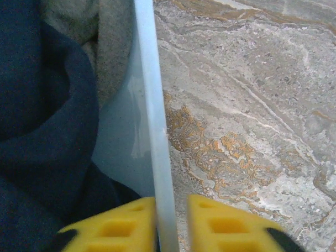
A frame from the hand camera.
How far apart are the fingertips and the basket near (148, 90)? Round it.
0.05 m

